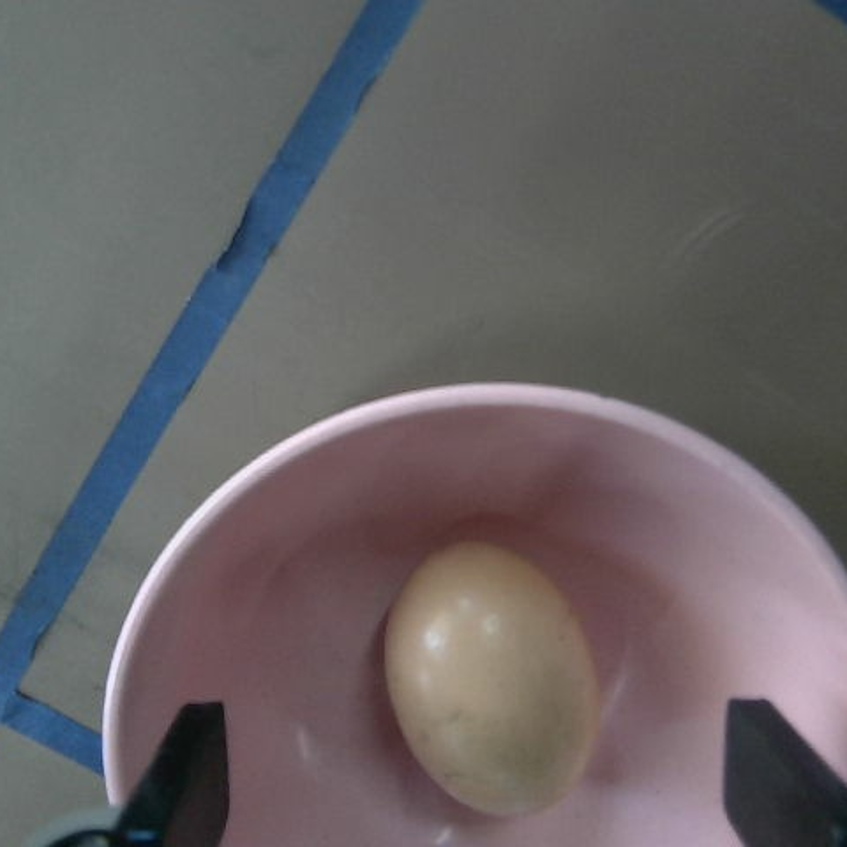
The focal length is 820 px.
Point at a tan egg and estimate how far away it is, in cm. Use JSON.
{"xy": [491, 669], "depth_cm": 16.6}
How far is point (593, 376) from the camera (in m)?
0.181
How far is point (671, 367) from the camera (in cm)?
18.1
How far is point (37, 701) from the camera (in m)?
0.201
